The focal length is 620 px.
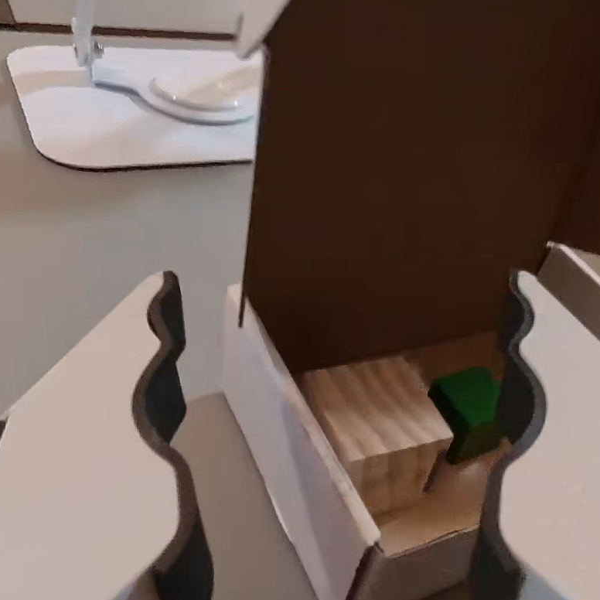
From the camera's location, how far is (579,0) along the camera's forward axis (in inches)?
7.68

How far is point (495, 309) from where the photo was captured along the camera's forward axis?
288 millimetres

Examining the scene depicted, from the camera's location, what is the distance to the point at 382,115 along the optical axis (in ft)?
0.632

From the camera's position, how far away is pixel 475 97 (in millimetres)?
204

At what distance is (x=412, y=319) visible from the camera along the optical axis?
263 millimetres

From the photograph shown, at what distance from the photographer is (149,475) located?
8.2 cm

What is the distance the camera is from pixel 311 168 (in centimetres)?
19.3
